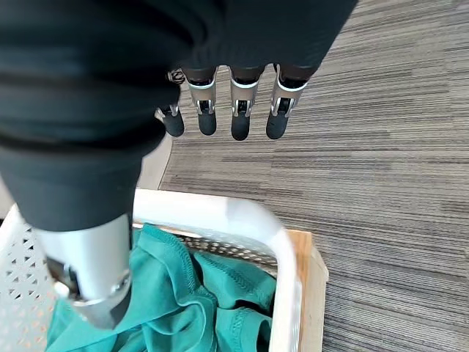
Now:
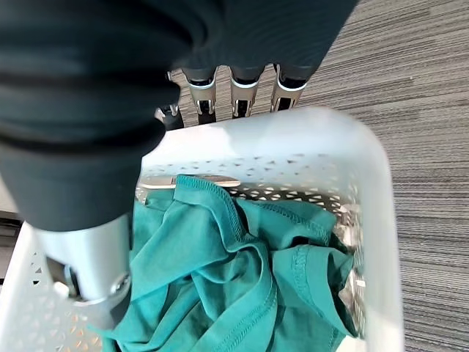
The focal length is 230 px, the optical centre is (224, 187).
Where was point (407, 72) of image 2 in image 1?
[385, 125]
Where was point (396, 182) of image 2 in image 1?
[365, 227]
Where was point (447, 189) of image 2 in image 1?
[410, 240]
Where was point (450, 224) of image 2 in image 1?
[410, 274]
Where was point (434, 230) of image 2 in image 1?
[395, 278]
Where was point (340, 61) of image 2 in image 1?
[327, 105]
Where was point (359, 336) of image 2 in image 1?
out of view
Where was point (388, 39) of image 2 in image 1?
[372, 93]
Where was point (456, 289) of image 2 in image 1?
[411, 338]
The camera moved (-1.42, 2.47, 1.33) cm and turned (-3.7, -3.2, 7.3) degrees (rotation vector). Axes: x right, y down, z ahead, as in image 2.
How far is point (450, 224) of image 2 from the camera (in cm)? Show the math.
Match in image 1: (410, 274)
Lens distortion: small
With the camera's turn undone = (410, 274) rotated by (3.7, 3.2, -7.3) degrees = (437, 236)
Shift in x = 437 − 450 = -13 px
Pixels from centre = 437 − 224 = 213 px
Depth = (focal length × move right − pixels from centre × move ahead) / shift = (230 × (-1.42) − 213 × 1.33) / (-13) = (-326.6 − 283.29) / (-13) = -609.89 / (-13) = 46.9 cm
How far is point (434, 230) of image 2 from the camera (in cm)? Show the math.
Match in image 1: (395, 278)
Lens distortion: small
With the camera's turn undone = (395, 278) rotated by (3.7, 3.2, -7.3) degrees = (422, 241)
Shift in x = 422 − 434 = -12 px
Pixels from centre = 422 − 224 = 198 px
Depth = (focal length × move right − pixels from centre × move ahead) / shift = (230 × (-1.42) − 198 × 1.33) / (-12) = (-326.6 − 263.34) / (-12) = -589.94 / (-12) = 49.2 cm
